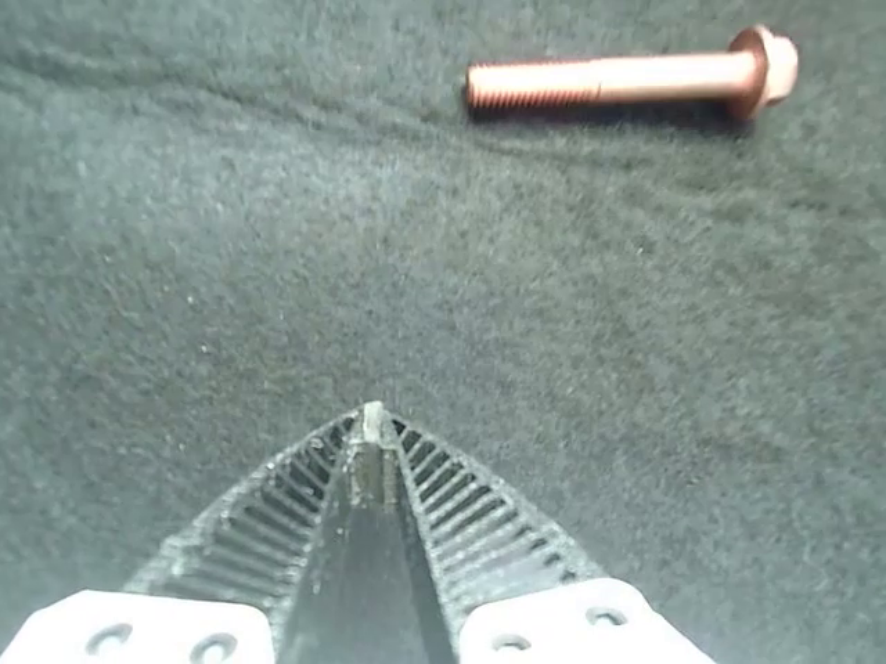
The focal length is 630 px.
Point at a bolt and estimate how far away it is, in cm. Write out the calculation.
Location: (630, 78)
Opposite edges: (468, 113), (798, 67)
Apparent size = sqrt((798 - 468)^2 + (113 - 67)^2) = 333 px
True size ≈ 8.3 cm
Distance = focal length * true size / apparent size = 630 * 8.3 / 333 = 15.7 cm
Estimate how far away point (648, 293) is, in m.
0.16
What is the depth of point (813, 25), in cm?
17.4
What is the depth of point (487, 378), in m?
0.15
